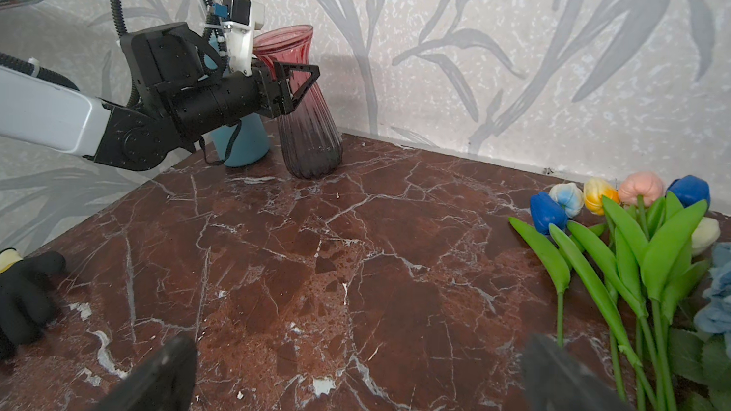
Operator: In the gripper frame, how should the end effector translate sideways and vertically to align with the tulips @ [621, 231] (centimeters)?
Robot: Right 26.1 cm and down 11.8 cm
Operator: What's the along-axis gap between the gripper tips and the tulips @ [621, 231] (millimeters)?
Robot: 204 mm
